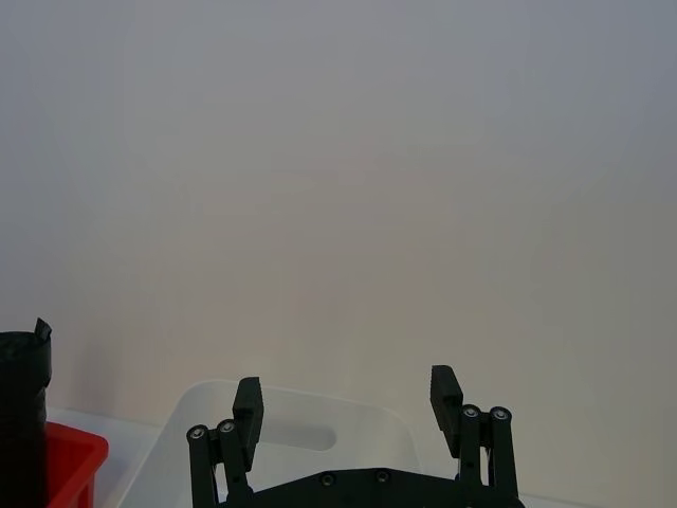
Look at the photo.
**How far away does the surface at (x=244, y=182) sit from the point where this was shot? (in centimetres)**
36.0 cm

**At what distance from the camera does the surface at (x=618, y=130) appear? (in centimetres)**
32.5 cm

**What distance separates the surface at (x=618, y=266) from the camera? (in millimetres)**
360 mm

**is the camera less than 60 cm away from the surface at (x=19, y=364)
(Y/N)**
Y

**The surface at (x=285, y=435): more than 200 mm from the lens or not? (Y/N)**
Y

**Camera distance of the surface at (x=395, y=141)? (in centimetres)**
34.1 cm

